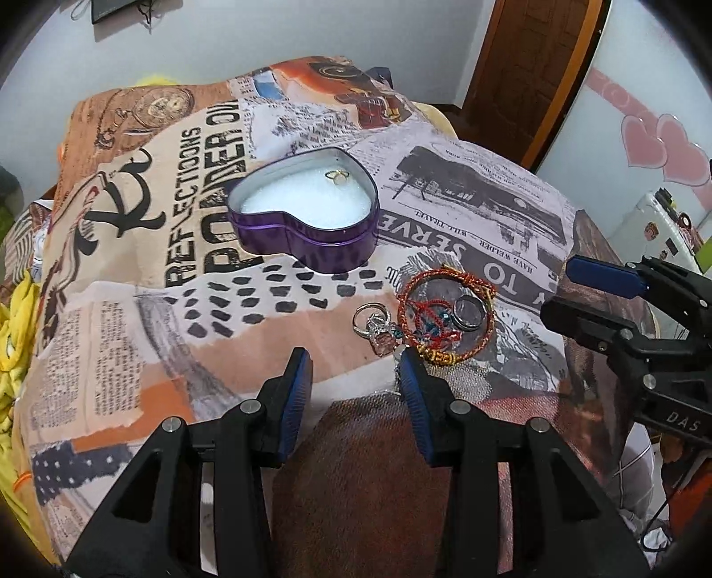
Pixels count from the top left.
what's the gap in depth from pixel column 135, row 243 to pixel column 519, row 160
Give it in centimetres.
133.6
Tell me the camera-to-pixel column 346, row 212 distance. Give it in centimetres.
16.3
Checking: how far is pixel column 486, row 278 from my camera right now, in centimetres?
16.5
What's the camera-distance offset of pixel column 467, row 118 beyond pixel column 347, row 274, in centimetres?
156.9
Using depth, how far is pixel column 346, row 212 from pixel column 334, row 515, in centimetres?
15.8
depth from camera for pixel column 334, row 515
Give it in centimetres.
7.7
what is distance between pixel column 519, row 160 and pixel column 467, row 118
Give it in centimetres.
57.5
